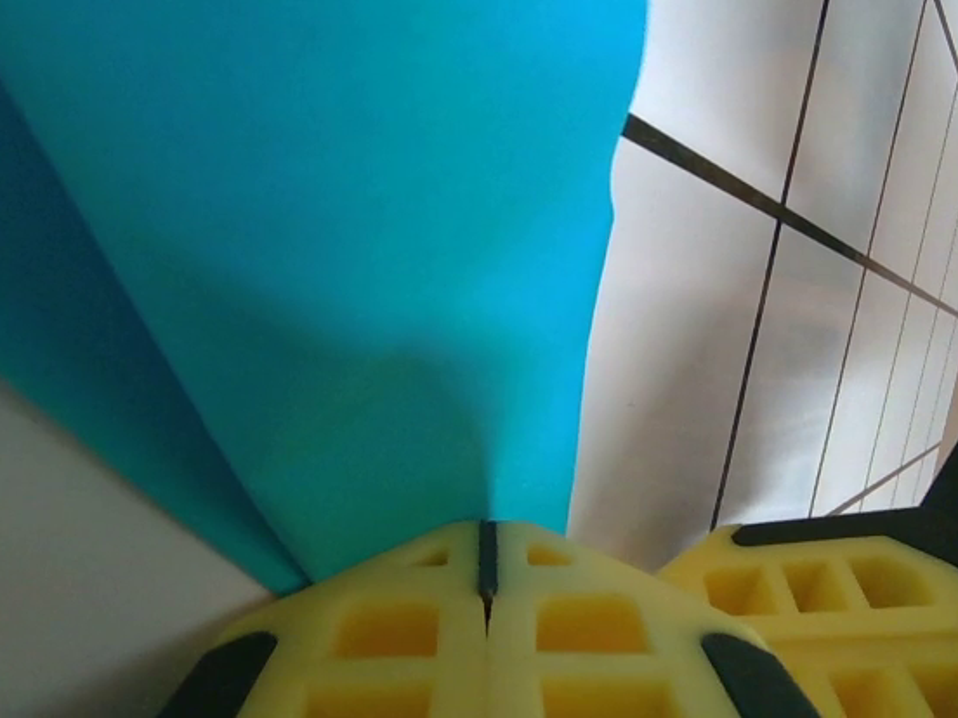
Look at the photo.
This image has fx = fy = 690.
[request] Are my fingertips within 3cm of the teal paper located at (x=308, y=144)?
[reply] No.
